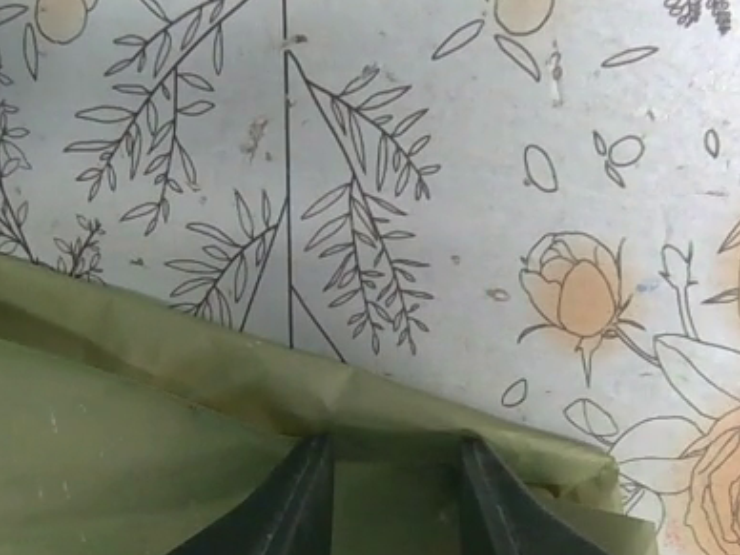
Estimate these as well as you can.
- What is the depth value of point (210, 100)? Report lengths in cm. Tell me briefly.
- 14.3 centimetres, roughly.
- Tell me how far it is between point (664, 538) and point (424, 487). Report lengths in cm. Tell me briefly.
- roughly 4.6 centimetres
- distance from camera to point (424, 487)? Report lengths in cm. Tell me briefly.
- Estimated at 14.8 centimetres.
